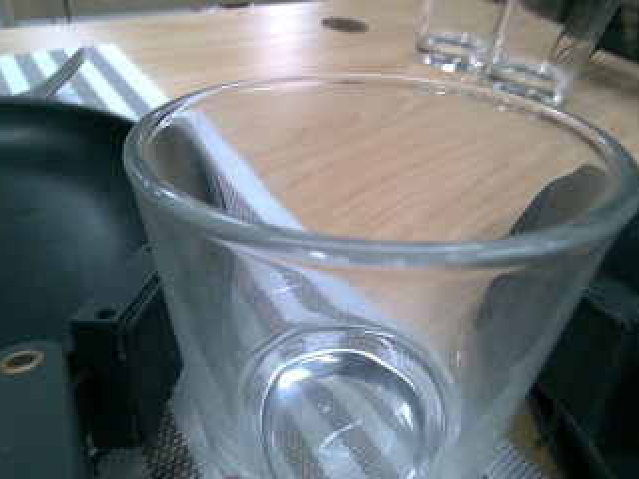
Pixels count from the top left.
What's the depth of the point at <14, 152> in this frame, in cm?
19.6cm
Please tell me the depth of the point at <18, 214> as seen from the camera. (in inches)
6.8in
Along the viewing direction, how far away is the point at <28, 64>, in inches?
11.6in
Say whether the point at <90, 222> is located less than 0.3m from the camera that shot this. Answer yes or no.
yes
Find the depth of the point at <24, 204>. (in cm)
17.9cm
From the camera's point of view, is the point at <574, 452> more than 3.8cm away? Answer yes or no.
yes
